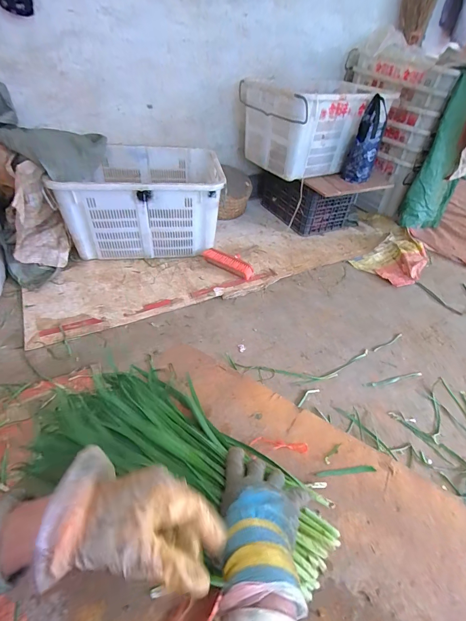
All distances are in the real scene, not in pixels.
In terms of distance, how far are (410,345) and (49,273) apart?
4.733ft

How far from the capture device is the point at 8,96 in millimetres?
1151

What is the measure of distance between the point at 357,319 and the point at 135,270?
3.148 feet

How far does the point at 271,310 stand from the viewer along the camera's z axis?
1212mm

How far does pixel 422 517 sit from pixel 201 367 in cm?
39.7

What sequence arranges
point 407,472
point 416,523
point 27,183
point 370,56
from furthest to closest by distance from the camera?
point 370,56
point 27,183
point 407,472
point 416,523

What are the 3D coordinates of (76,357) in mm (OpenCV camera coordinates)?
(-501, 149, 972)

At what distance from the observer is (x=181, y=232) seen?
1.32 meters

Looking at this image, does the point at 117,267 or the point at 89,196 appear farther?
the point at 117,267

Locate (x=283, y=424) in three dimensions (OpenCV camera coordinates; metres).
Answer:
(0.083, 0.188, 0.499)

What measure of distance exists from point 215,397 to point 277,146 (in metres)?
1.38

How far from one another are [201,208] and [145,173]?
486mm

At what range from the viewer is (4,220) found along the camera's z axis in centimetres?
123.7

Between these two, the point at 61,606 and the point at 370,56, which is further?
the point at 370,56

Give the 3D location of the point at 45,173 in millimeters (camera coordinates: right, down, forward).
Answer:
(-675, -493, 1094)

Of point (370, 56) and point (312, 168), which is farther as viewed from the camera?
point (370, 56)

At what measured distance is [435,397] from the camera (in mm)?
957

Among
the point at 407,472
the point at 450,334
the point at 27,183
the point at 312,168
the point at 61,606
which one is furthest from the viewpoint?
the point at 312,168

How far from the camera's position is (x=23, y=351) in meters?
0.99

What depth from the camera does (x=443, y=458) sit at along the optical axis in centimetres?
81.3

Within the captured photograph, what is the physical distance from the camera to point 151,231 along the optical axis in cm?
128.0

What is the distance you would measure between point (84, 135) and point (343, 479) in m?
1.60

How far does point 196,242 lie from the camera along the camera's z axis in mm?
1375
